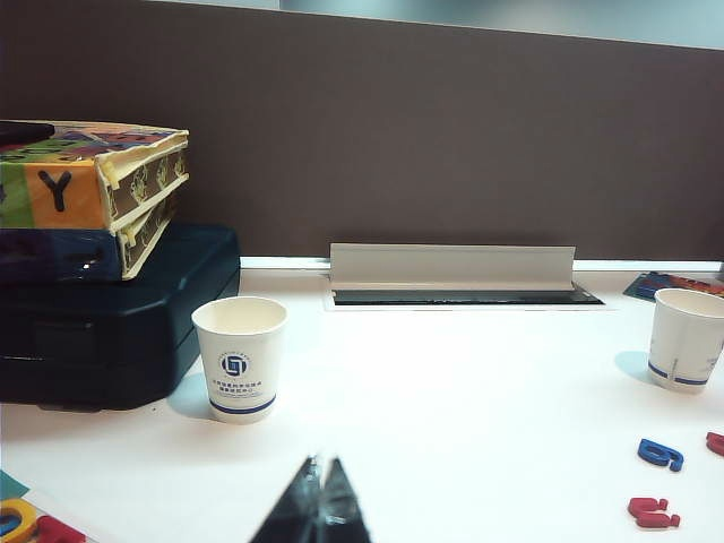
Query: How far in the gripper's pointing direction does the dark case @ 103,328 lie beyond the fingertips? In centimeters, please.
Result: 26
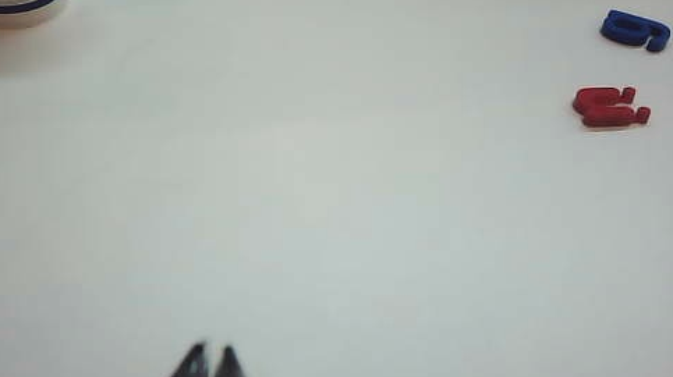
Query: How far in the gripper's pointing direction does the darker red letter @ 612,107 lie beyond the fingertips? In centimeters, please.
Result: 19
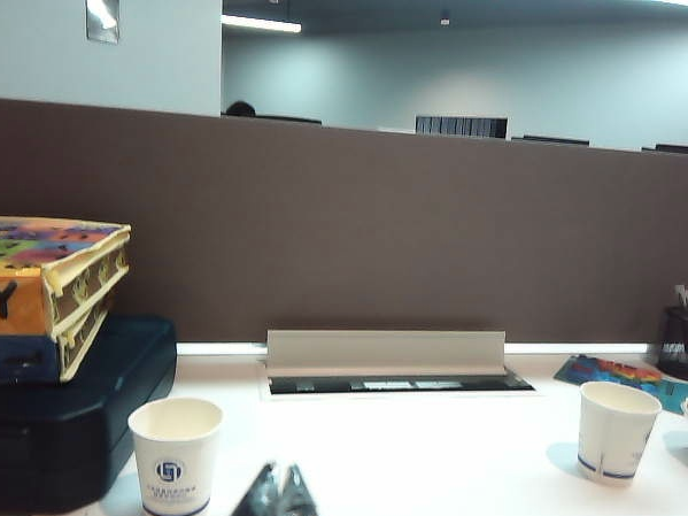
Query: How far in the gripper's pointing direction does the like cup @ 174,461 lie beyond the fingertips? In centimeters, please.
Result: 21
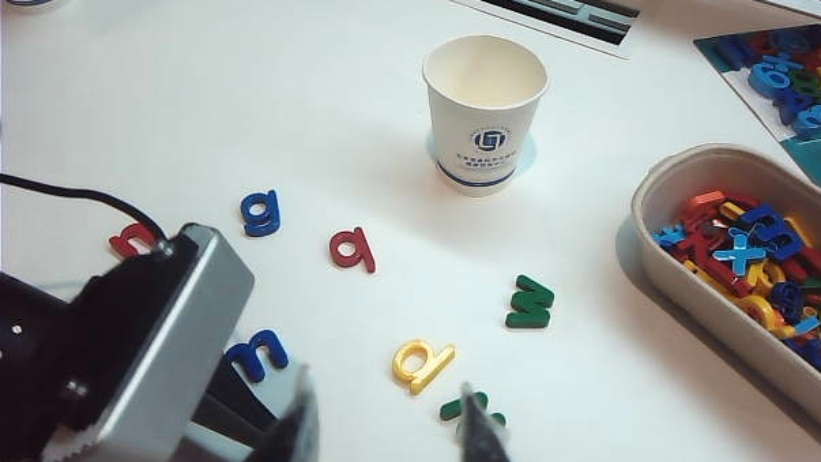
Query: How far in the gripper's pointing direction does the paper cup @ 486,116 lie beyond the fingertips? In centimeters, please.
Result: 25
